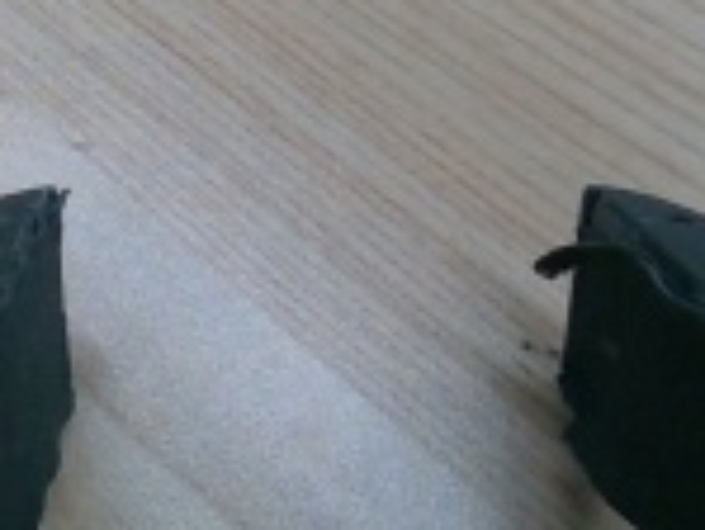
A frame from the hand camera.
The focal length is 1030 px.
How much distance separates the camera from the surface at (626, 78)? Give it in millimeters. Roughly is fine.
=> Approximately 134 millimeters
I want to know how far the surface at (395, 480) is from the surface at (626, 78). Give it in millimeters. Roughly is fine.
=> Approximately 61 millimeters
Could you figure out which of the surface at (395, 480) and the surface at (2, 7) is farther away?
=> The surface at (2, 7)
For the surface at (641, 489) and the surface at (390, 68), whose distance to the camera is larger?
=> The surface at (390, 68)
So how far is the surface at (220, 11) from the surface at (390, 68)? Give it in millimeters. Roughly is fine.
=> Approximately 24 millimeters
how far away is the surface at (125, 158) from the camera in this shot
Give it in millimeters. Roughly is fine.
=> Approximately 121 millimeters
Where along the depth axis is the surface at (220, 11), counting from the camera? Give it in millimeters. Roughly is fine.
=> Approximately 133 millimeters
